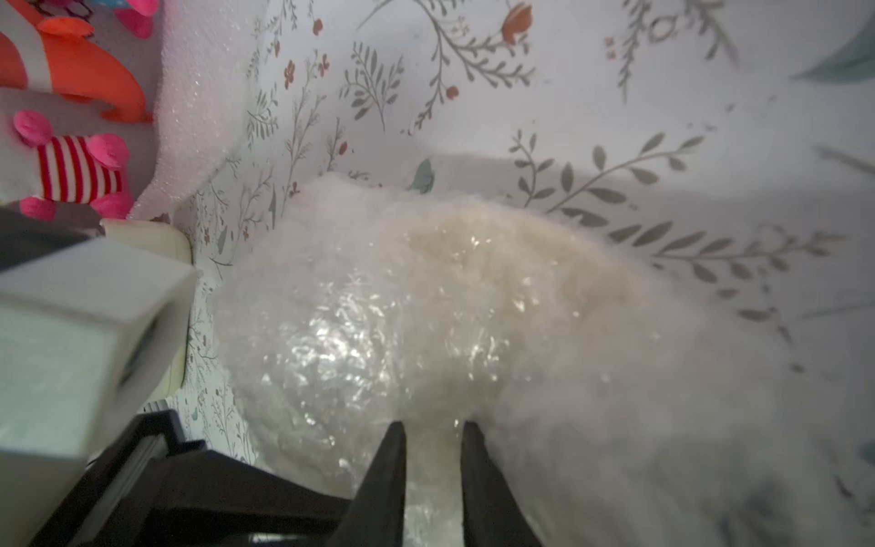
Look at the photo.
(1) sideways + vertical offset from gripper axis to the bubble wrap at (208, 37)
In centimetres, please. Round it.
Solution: 23 cm to the left, then 14 cm up
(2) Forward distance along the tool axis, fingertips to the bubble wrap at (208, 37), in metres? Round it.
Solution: About 0.30 m
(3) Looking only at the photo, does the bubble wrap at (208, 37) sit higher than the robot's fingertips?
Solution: Yes
